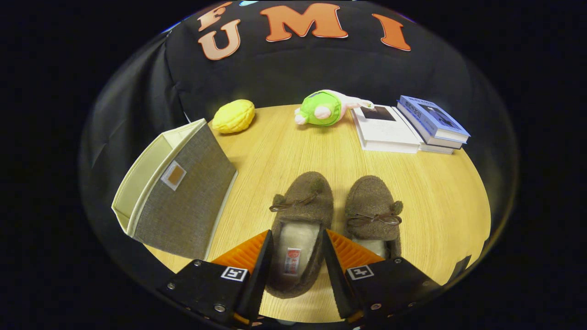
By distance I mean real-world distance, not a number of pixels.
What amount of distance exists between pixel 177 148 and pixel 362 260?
0.869 ft

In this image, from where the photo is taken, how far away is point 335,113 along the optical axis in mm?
364

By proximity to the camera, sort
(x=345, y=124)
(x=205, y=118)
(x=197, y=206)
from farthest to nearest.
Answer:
(x=205, y=118) → (x=345, y=124) → (x=197, y=206)

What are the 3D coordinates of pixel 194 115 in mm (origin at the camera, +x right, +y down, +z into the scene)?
(-753, -466, 828)

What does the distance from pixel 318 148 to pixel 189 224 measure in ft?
1.129

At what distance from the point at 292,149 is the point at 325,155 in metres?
0.090

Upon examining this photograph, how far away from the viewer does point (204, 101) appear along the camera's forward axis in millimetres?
742

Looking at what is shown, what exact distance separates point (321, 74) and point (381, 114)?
1.149ft

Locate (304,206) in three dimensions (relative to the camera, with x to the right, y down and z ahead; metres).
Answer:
(0.008, 0.050, 0.180)

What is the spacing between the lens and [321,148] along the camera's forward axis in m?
0.375

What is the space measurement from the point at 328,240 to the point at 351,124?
16.10 inches

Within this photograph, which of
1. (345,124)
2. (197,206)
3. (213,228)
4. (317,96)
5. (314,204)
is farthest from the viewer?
(345,124)

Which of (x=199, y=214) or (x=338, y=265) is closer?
(x=338, y=265)

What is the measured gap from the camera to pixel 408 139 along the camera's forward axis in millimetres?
305

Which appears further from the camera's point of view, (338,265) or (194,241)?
(194,241)

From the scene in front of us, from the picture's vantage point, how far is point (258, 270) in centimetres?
7.4

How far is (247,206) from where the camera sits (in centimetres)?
28.6

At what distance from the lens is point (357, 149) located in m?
0.353

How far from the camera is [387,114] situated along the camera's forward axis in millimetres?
399

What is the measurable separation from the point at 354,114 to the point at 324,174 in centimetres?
26.7

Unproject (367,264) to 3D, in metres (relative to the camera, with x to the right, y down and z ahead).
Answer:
(0.046, 0.071, 0.073)

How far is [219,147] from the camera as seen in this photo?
0.280 meters
